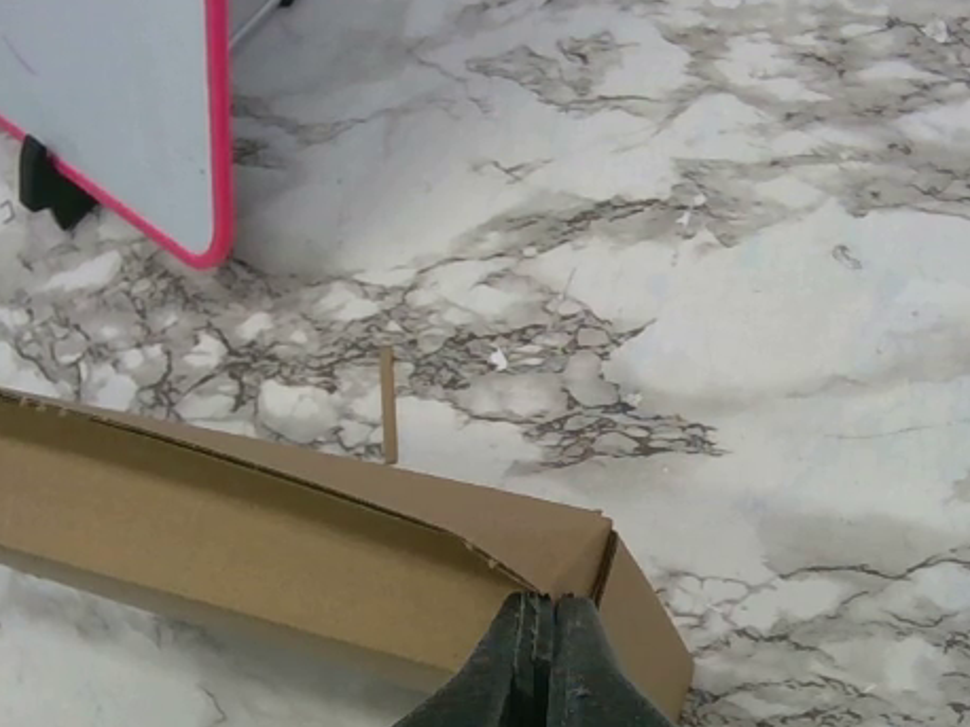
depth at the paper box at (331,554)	0.168 meters
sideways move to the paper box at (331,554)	left by 0.042 meters
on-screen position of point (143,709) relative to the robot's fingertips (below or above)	below
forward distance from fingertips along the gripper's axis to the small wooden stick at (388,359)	0.186 meters
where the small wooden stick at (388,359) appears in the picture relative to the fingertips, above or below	above
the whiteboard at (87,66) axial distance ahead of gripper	0.278 meters
